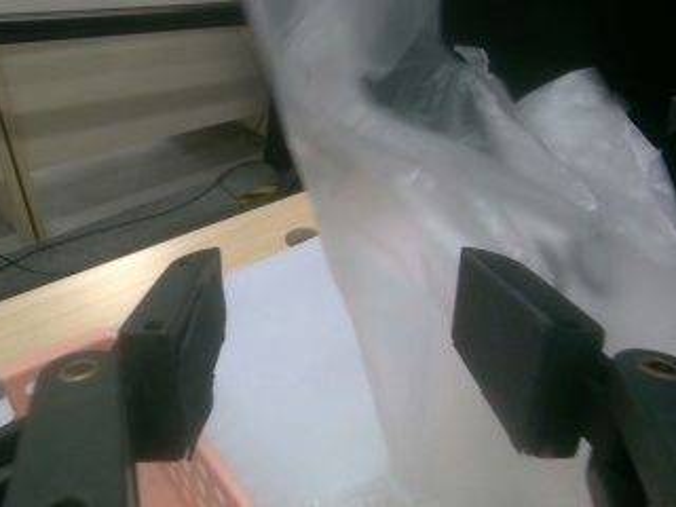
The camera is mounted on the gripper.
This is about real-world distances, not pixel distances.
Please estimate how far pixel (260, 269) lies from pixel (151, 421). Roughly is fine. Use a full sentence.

In the real scene, pixel (260, 269) and pixel (151, 421) are separated by 35 cm, point to point.

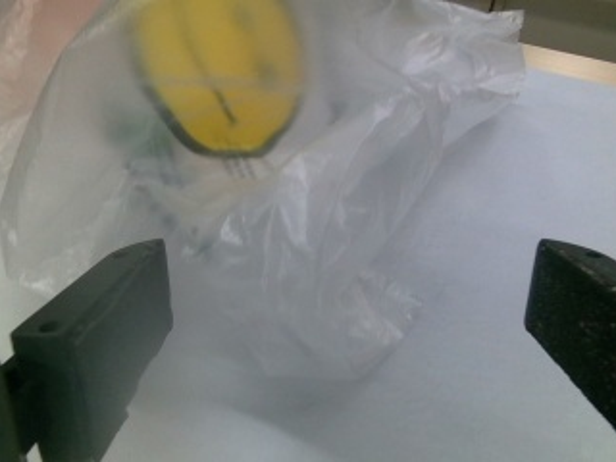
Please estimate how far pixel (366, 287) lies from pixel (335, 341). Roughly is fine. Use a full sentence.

In the real scene, pixel (366, 287) and pixel (335, 341) are separated by 3 cm, point to point.

